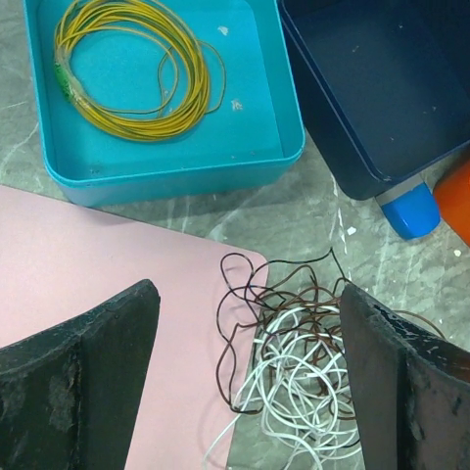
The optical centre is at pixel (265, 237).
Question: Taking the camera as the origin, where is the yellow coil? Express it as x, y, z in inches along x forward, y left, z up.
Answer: (14.1, 3.1, 6.6)

